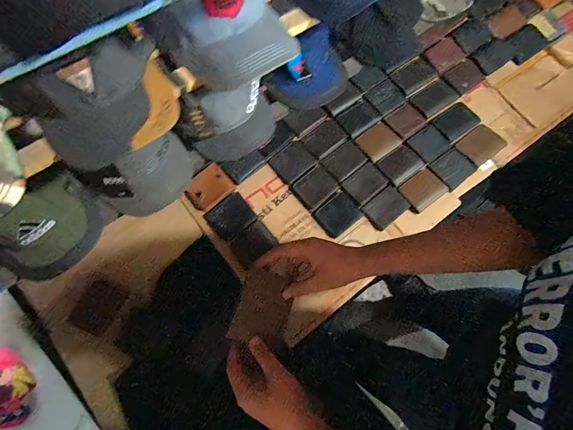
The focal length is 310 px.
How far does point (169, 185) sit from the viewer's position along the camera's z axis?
0.615m

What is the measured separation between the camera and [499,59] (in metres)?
1.003

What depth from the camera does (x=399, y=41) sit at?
808mm

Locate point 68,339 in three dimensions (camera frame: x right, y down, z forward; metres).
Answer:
(-0.526, 0.301, 0.744)

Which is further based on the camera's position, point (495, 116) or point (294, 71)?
point (495, 116)

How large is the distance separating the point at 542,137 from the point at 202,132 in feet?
3.202

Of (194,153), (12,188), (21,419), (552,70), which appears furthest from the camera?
(552,70)

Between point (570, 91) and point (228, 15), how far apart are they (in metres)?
1.209

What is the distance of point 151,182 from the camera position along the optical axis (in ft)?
1.949

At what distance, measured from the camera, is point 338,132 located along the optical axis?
2.953ft

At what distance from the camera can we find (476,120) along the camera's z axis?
0.938m

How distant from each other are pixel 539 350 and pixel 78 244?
2.237 ft

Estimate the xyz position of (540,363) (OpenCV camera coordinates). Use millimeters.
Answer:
(202, 119, 246)

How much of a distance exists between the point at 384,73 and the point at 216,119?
585mm

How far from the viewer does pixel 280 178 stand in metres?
0.871

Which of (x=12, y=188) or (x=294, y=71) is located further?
(x=294, y=71)

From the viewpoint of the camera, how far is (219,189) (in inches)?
32.74

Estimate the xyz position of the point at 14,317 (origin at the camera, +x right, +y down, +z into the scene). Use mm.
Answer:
(-671, 253, 762)

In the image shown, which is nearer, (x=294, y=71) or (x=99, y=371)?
(x=294, y=71)

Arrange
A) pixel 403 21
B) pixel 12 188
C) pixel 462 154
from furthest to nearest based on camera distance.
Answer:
pixel 462 154, pixel 403 21, pixel 12 188

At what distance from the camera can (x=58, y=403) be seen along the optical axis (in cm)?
70.3

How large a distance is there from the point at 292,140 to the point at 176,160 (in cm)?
39.4

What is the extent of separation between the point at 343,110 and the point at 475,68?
487 millimetres
